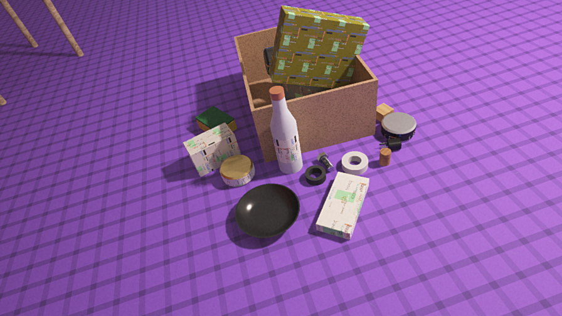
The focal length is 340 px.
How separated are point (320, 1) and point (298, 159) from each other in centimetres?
104.8

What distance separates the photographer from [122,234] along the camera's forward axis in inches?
31.09

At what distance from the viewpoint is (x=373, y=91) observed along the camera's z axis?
794mm

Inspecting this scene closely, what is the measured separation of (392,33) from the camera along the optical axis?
125.2cm

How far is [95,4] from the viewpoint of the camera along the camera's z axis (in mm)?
2057

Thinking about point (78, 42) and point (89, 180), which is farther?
point (78, 42)

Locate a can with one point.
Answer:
(237, 170)

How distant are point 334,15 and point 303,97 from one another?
0.23 metres

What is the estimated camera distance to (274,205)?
0.78m

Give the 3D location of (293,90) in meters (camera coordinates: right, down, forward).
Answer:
(0.038, -0.201, 1.005)

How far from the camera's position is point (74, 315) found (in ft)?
2.19

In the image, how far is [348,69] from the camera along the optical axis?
88.7 cm

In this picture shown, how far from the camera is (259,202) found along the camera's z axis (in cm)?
78.6

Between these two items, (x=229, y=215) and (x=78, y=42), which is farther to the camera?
(x=78, y=42)

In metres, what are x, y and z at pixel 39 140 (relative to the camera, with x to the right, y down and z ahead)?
(-0.798, -0.057, 1.116)

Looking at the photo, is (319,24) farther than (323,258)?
Yes

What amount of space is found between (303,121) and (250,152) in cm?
18.7

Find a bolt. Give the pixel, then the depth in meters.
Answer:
(325,160), 0.829 meters

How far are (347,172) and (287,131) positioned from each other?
186 millimetres

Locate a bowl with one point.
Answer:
[267,210]
